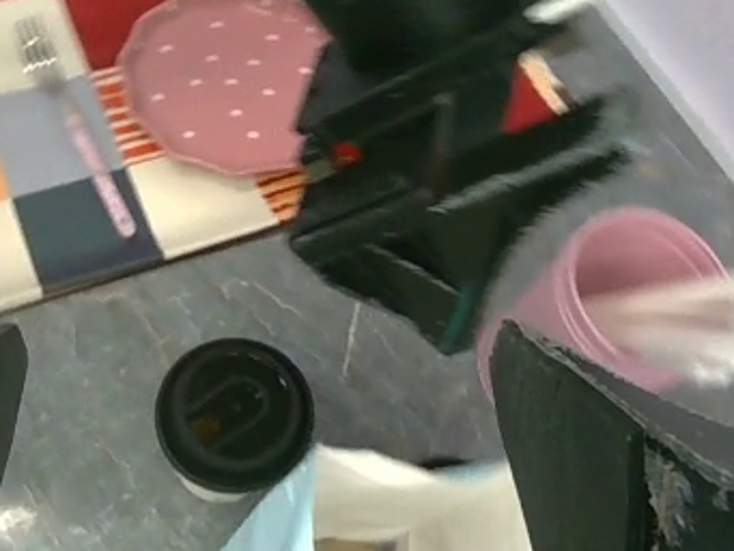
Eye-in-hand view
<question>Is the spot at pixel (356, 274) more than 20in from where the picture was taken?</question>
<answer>No</answer>
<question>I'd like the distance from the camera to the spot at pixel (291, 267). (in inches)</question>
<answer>25.4in</answer>
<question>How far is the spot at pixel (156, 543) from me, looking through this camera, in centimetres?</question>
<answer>54.0cm</answer>
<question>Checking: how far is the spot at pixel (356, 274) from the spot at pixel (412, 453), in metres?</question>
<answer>0.364m</answer>
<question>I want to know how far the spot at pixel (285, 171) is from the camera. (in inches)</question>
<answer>26.6in</answer>
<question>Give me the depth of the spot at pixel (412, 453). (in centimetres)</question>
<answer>60.6cm</answer>
